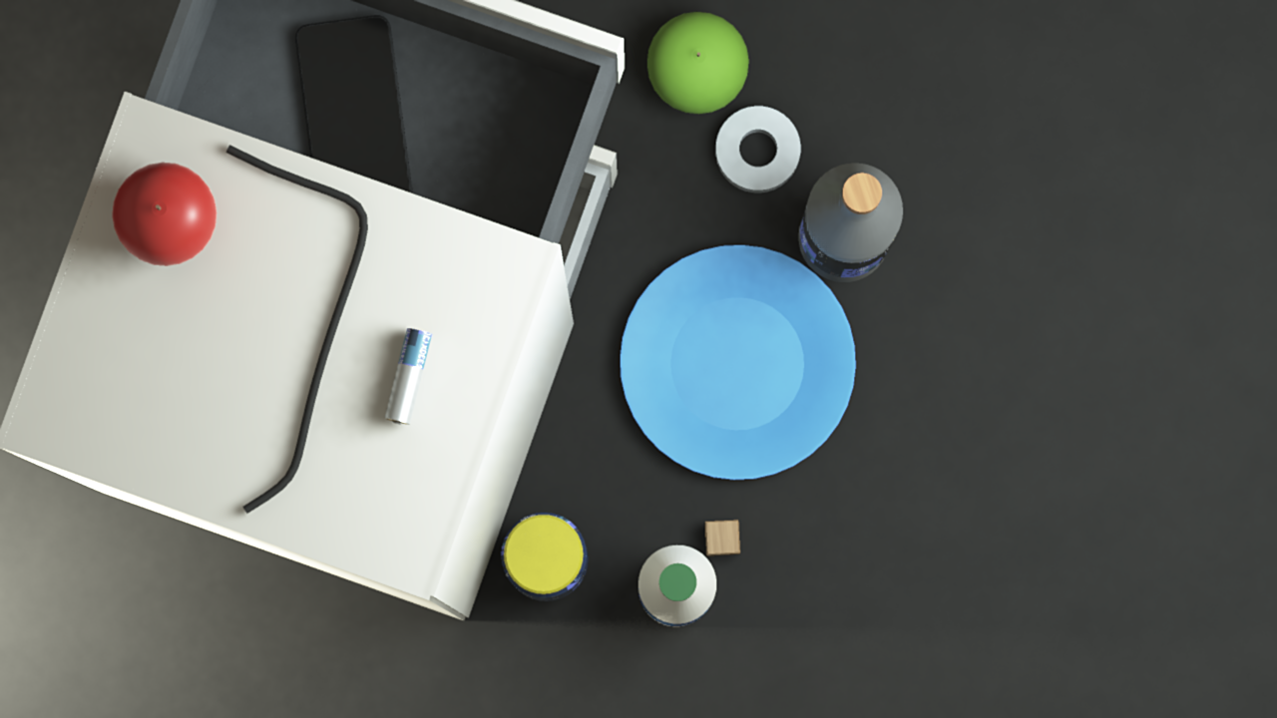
Please tell me the depth of the battery at pixel [408, 376] as seen from the camera. Tell me briefly.
The camera is 2.96 m from the battery at pixel [408, 376].

The phone at pixel [354, 98] is how far from the camera? Tell me briefly.
3.13 m.

Checking: how far is the jar at pixel [545, 556] from my camera right now? Tell me briefly.
It's 3.44 m away.

camera to point [462, 49] distance pls
Tell me briefly.
Close to 3.14 m.

Guess how far the bottle at pixel [850, 221] is from the lens. Tell me briefly.
Close to 3.34 m.

Tell which is farther away: point [281, 183] or point [731, 117]. Tell me briefly.
That would be point [731, 117].

Is the gap between the camera and point [14, 51] smaller than 6 m? (Y/N)
Y.

